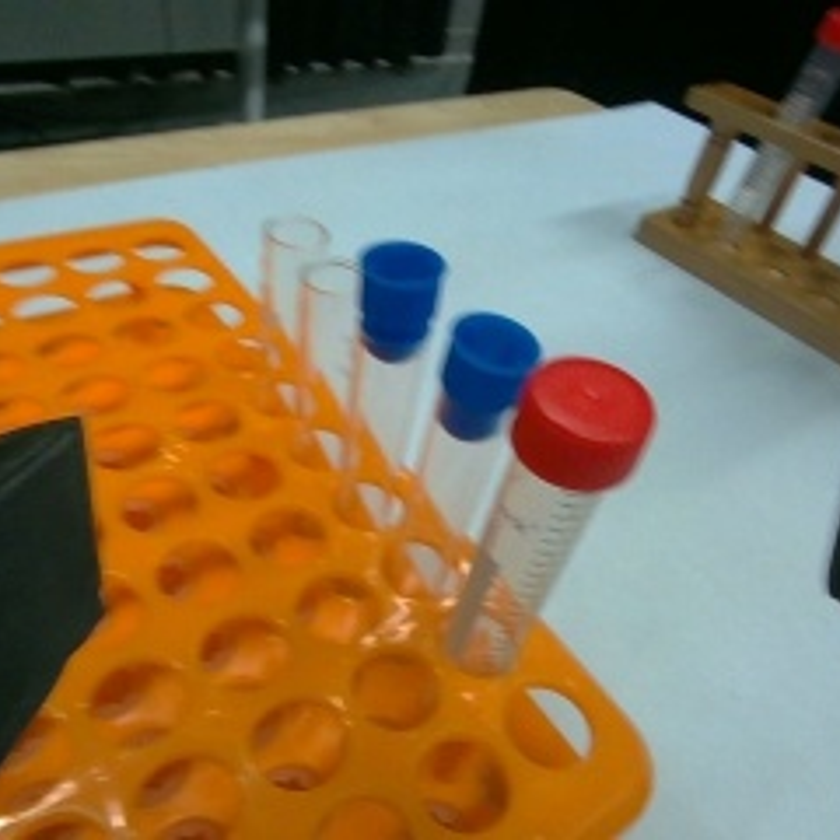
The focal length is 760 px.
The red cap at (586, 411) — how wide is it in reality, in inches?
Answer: around 0.7 inches
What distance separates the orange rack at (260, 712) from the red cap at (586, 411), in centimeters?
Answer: around 8.6 centimeters
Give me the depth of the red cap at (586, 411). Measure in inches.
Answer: around 4.5 inches
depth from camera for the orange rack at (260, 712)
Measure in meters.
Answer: around 0.147 meters
